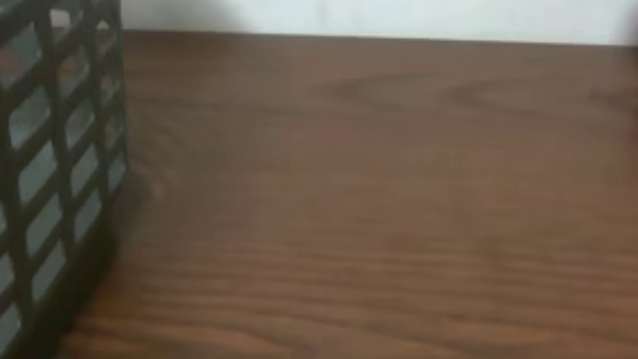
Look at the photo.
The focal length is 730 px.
Is distance camera to point (x=183, y=306) smaller than 10 cm? no
I'm trying to figure out if point (x=529, y=50) or point (x=499, y=104) is closer to the camera. Which? point (x=499, y=104)
How far into the scene is point (x=499, y=95), counting from the camera, in cm? Just the number. 51.6
Please estimate how far point (x=529, y=50) lies from point (x=499, y=95). Measure in cm. Just the number. 8.9
Depth estimate for point (x=351, y=7), please. Measure in cm. Just the number. 60.1
Camera distance of point (x=470, y=308), in cm? Just the number. 34.2
Please tell me the depth of point (x=443, y=243) as seen from the camera. Measure in cm. Just the number. 38.2
I want to know how far point (x=443, y=243) is from point (x=470, y=308). Measure in cm. Just the number. 4.9
